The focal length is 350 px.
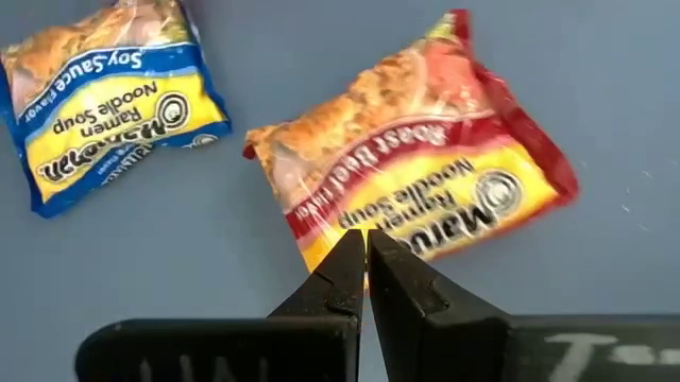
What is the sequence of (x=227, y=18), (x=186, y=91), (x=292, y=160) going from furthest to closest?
(x=227, y=18) → (x=186, y=91) → (x=292, y=160)

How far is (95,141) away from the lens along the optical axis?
202 millimetres

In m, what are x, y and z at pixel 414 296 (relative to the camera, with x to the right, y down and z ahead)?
(0.014, 0.020, 0.065)

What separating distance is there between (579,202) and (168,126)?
23.2cm

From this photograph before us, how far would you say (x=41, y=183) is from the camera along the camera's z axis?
0.206m

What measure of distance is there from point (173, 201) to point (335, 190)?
0.113 m

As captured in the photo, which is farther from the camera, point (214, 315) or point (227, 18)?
point (227, 18)

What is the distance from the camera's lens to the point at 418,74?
0.557 feet

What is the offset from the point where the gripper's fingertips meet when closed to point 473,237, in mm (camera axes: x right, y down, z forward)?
(52, 4, 52)

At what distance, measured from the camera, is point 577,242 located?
0.185 meters

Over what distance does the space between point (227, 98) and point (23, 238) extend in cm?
16.6

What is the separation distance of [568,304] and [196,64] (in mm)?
245

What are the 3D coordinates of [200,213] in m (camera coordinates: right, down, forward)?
(-0.085, 0.016, 0.215)

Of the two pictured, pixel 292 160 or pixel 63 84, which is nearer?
pixel 292 160

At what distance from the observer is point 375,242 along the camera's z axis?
0.094 metres

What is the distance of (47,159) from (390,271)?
228mm

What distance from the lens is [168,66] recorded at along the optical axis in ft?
0.652

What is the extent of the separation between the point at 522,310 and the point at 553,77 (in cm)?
13.2

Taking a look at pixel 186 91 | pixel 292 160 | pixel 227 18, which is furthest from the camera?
pixel 227 18

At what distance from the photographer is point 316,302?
0.206 feet

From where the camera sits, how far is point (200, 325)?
0.036m

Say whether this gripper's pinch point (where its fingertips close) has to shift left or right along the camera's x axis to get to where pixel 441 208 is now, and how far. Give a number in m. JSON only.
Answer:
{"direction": "right", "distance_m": 0.038}

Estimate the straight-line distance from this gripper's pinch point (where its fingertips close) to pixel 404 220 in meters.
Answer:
0.059

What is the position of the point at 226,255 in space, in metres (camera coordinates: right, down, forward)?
(-0.067, 0.040, 0.209)

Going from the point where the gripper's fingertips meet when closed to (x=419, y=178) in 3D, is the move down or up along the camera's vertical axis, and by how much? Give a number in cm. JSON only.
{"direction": "up", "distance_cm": 2.3}

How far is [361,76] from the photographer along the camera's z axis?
0.589 ft
